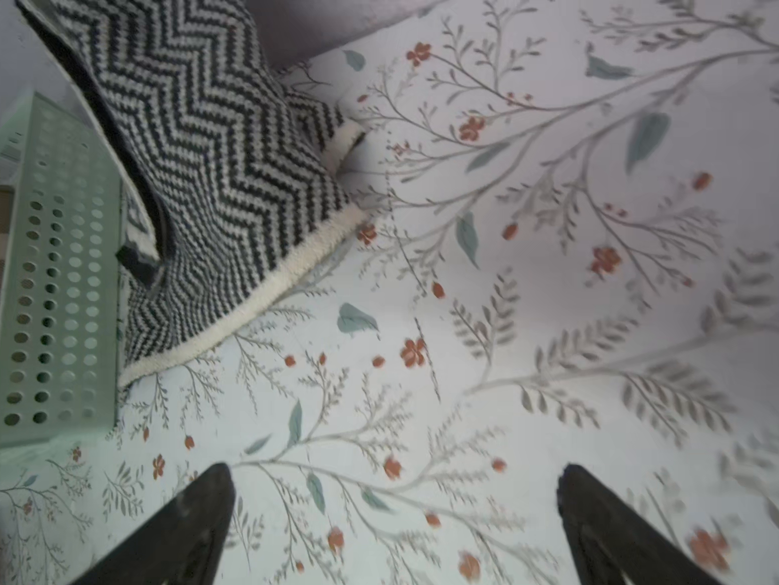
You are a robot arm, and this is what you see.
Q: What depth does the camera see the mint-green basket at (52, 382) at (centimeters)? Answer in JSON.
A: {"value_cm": 27.4}
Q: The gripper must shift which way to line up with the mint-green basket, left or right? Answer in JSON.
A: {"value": "left"}
